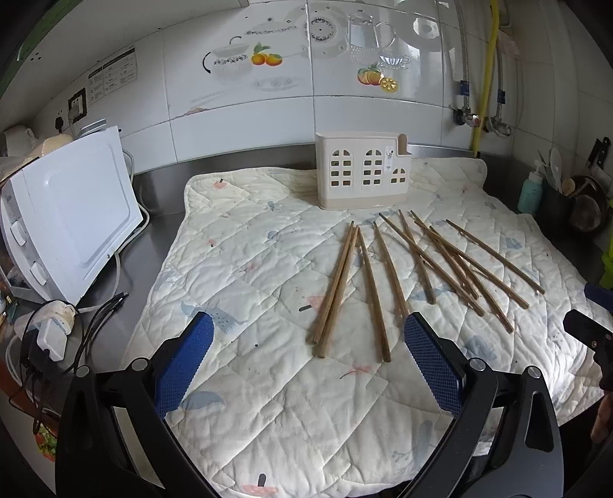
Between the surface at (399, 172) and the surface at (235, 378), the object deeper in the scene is the surface at (399, 172).
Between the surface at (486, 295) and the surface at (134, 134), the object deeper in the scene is the surface at (134, 134).
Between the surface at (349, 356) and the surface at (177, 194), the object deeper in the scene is the surface at (177, 194).
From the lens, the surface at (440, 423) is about 13.3cm away.
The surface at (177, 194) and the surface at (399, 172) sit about 50.8cm from each other.
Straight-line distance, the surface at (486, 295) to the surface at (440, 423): 18.2cm.
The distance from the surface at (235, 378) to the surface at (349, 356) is 10.9cm.
